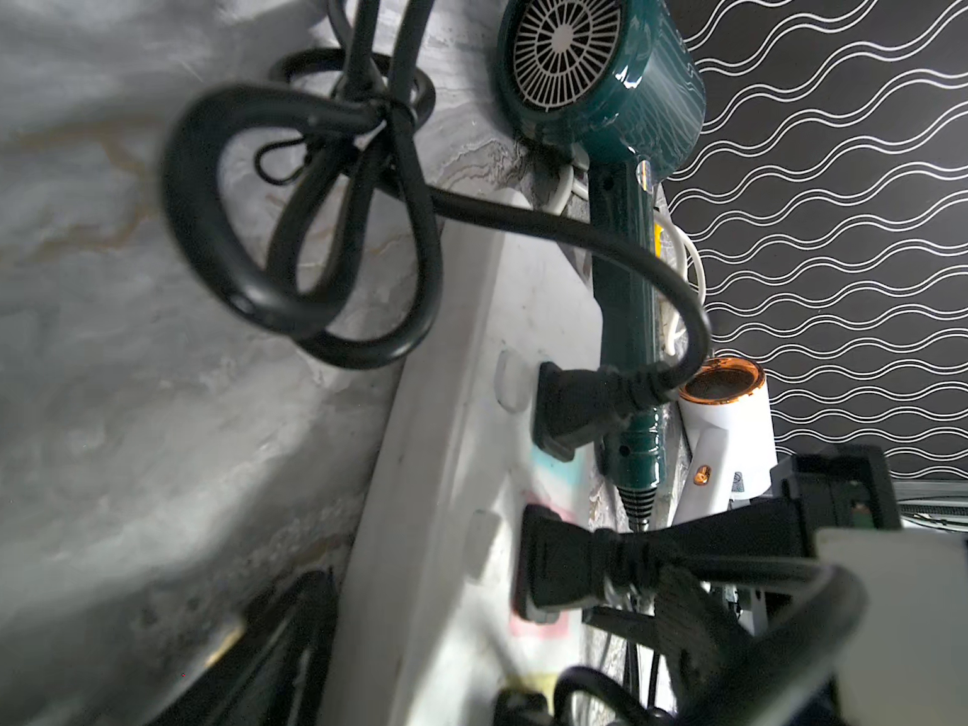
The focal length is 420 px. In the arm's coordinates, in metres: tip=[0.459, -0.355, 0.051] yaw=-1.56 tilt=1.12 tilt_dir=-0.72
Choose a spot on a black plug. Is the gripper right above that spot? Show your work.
Black plug: pixel (568, 413)
Where the gripper would land: (475, 591)
Gap right in the image ≈ 0.033 m
Gap up in the image ≈ 0.043 m
Image right, in the arm's axes = (cos(yaw), sin(yaw)) = (cos(-1.56), sin(-1.56)) = (0.011, -1.000)
Image up, in the arm's axes = (-sin(yaw), cos(yaw)) = (1.000, 0.011)
Move = gap right · image right + gap up · image up = 0.033 · (0.011, -1.000) + 0.043 · (1.000, 0.011) = (0.043, -0.033) m
Goal = tip + move = (0.459, -0.355) + (0.043, -0.033) = (0.502, -0.388) m
Length of the move = √(0.043² + (-0.033)²) = 0.054 m
Lined up (within 0.02 m)? 0.054 ≥ 0.02, so no
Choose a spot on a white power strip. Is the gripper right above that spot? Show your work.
White power strip: pixel (434, 643)
Where the gripper would land: (475, 591)
Gap right in the image ≈ -0.012 m
Gap up in the image ≈ -0.007 m
Image right, in the arm's axes = (cos(yaw), sin(yaw)) = (cos(-1.56), sin(-1.56)) = (0.011, -1.000)
Image up, in the arm's axes = (-sin(yaw), cos(yaw)) = (1.000, 0.011)
Move = gap right · image right + gap up · image up = -0.012 · (0.011, -1.000) + (-0.007) · (1.000, 0.011) = (-0.007, 0.012) m
Goal = tip + move = (0.459, -0.355) + (-0.007, 0.012) = (0.452, -0.343) m
Length of the move = √((-0.007)² + 0.012²) = 0.014 m
Lined up (within 0.02 m)? 0.014 < 0.02, so yes
